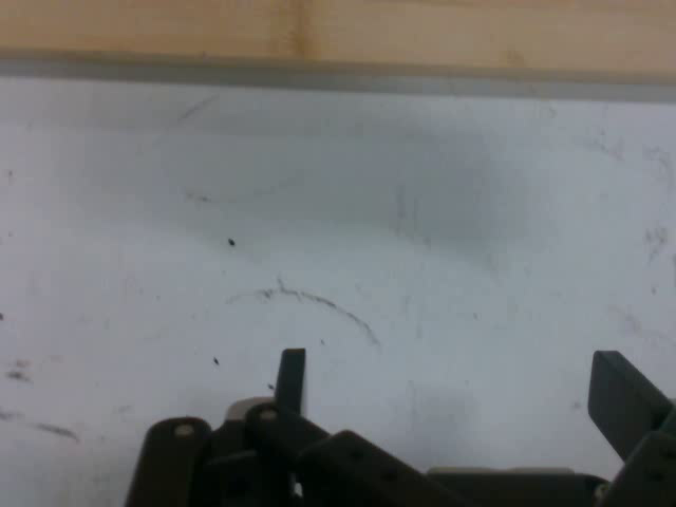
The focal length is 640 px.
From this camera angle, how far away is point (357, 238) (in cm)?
26.8

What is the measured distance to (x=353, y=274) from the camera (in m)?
0.268

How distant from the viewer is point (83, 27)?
0.250 m

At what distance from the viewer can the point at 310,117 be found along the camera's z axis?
0.881 feet

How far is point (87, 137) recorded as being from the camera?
0.873 ft

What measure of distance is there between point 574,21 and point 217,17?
13.7 centimetres

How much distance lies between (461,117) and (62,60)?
0.542 ft

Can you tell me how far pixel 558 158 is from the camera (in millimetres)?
270

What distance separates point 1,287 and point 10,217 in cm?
2.9

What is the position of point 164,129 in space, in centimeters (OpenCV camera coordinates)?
(-7.2, -5.1, 26.7)

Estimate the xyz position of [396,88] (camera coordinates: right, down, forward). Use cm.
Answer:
(2.4, -6.9, 26.9)

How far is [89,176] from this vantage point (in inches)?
10.46

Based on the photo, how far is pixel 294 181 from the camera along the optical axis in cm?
26.8

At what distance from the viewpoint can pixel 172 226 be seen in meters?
0.266

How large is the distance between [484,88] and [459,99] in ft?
0.037

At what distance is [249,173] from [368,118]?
0.055 m

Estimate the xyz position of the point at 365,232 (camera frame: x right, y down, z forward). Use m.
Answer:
(0.011, -0.008, 0.268)

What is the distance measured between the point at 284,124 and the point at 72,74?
89 millimetres
